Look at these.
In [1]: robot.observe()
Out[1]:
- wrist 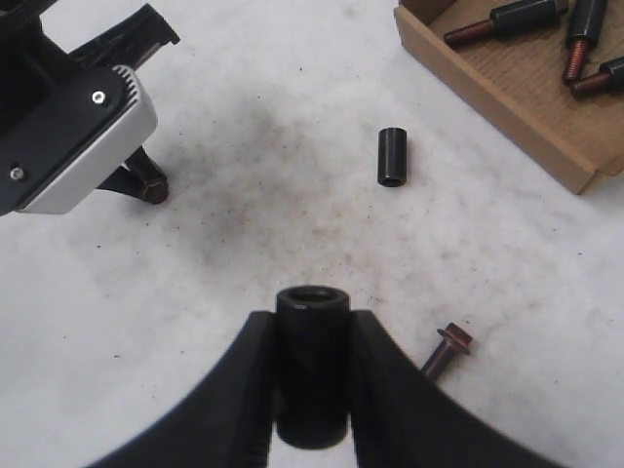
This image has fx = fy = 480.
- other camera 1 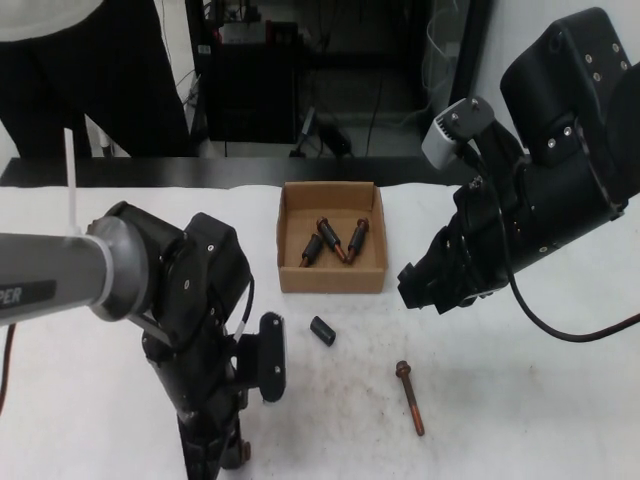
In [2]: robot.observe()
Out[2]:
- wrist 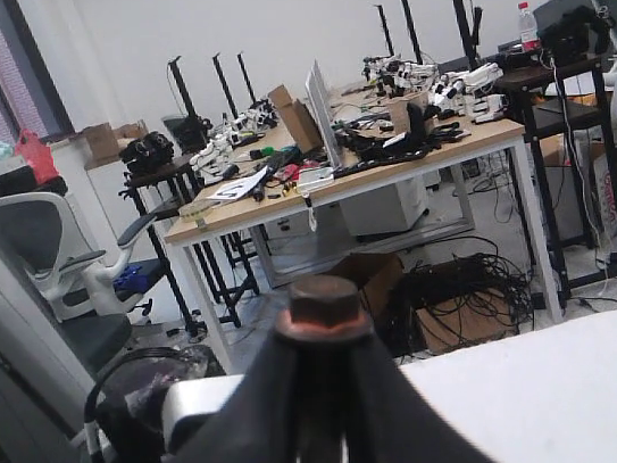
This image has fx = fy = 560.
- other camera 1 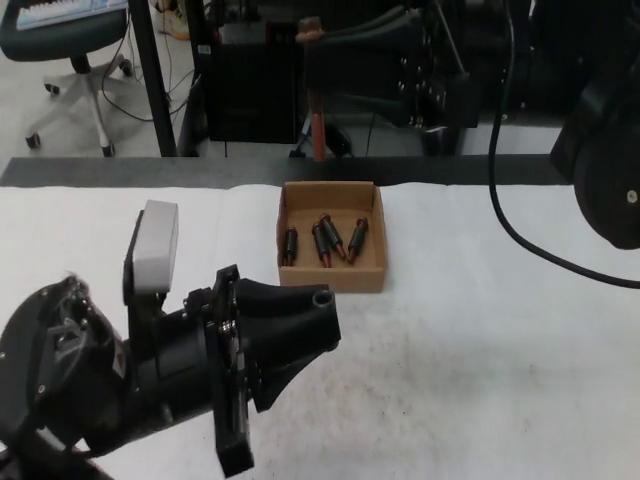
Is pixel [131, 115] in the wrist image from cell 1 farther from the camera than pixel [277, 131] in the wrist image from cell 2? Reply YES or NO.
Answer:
NO
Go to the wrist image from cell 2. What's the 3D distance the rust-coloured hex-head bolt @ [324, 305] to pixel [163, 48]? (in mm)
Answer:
approx. 4964 mm
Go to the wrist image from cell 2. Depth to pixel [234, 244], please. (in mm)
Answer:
approx. 3315 mm
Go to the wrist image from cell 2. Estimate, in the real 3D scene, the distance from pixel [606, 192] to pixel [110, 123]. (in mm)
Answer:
approx. 3986 mm
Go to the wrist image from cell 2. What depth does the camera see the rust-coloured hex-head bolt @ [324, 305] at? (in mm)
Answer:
approx. 103 mm
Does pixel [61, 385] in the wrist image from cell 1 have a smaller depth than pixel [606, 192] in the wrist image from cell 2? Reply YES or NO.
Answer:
YES
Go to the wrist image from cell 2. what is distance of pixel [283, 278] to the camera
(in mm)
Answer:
approx. 3214 mm
